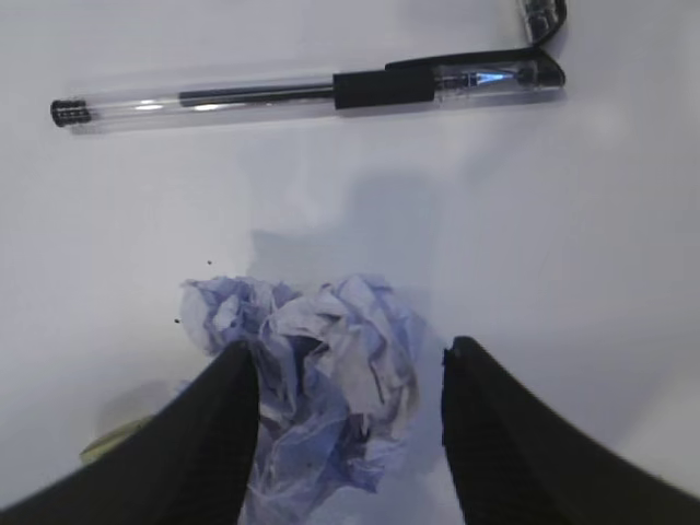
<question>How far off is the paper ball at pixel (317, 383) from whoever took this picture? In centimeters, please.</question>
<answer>13.8 centimeters</answer>
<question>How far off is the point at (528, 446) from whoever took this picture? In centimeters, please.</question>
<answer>7.6 centimeters</answer>
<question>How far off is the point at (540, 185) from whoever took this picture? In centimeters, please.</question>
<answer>17.0 centimeters</answer>
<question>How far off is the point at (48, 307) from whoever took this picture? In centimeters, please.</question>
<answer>17.3 centimeters</answer>
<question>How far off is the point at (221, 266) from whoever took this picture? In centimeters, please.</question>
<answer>17.2 centimeters</answer>
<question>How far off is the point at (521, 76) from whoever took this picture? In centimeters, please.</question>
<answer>16.0 centimeters</answer>
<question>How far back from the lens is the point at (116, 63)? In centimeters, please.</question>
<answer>16.7 centimeters</answer>
